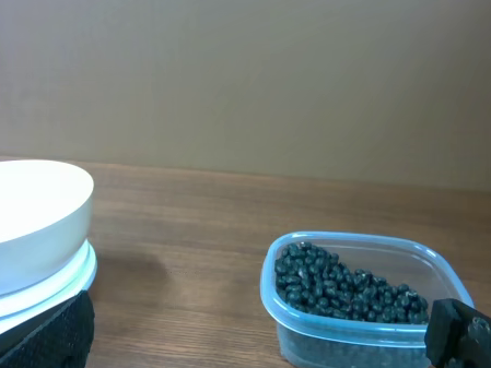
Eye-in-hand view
| left/right shift for the white bowl @ 6,209 | 10.9 in to the left |
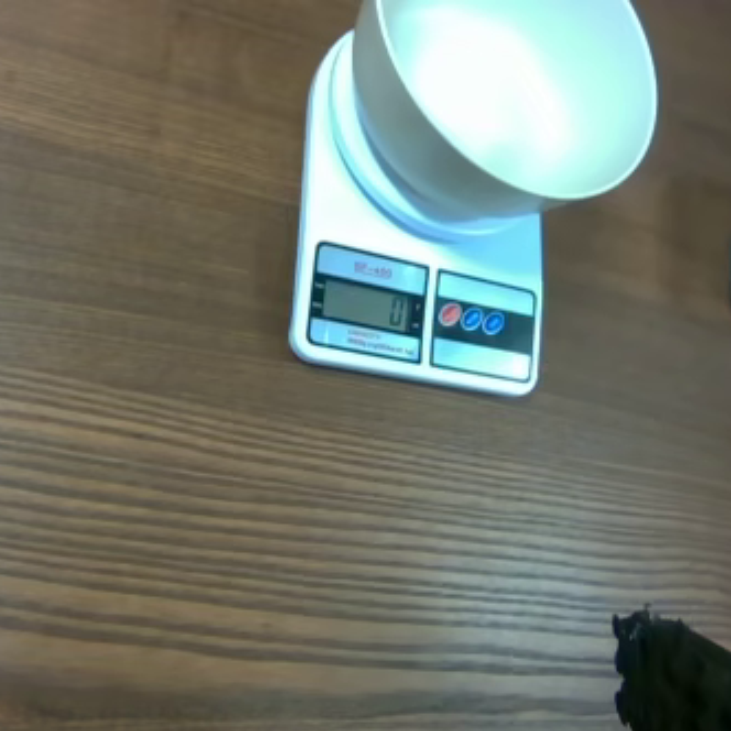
| left/right shift for the white scale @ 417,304 | 2.5 in to the right |
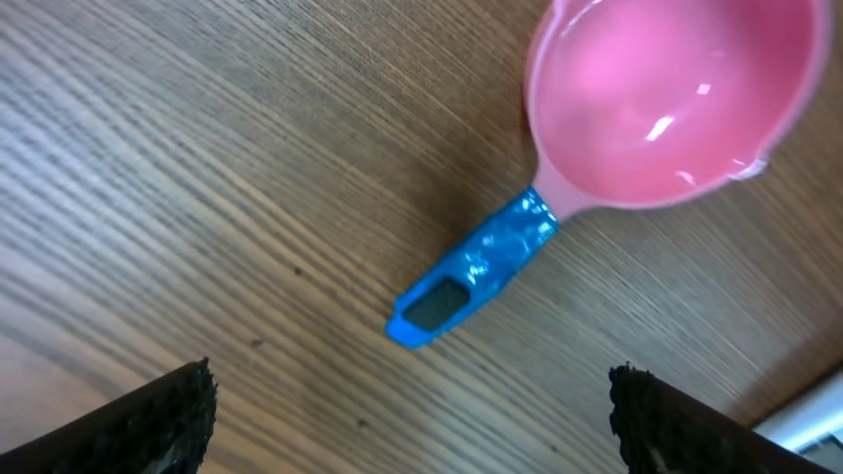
| left/right shift for the scoop | 3.3 in to the right |
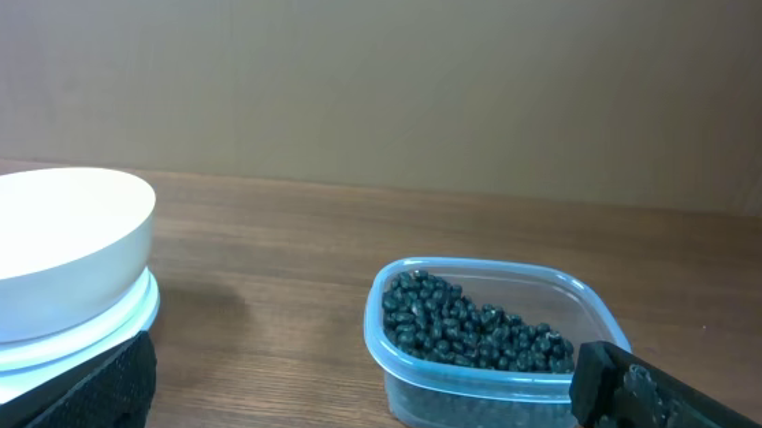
| left/right shift for the white bowl @ 45,229 | 10.9 in to the left |
